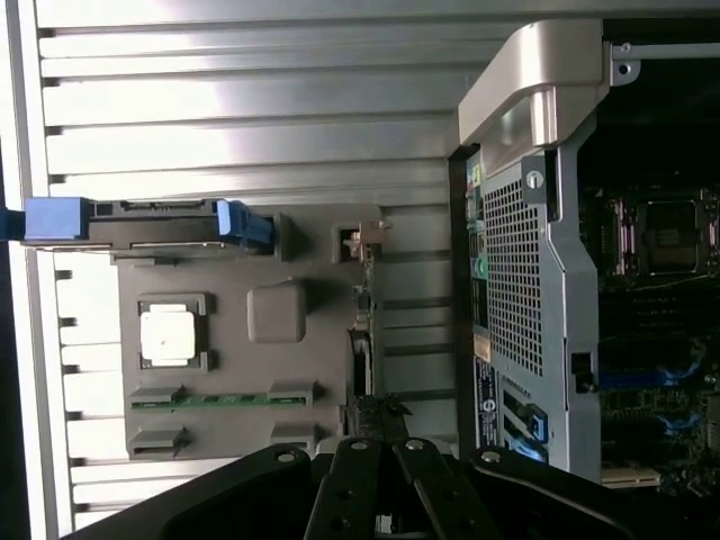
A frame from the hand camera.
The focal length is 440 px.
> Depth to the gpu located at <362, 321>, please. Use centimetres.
around 30.5 centimetres
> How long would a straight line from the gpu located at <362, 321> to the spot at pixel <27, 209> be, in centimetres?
around 19.7 centimetres
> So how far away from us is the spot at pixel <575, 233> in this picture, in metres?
around 0.223 metres
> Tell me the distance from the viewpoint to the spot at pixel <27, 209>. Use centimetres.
around 20.8 centimetres
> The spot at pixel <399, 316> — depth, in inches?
around 14.9 inches
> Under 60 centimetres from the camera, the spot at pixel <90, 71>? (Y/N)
Y
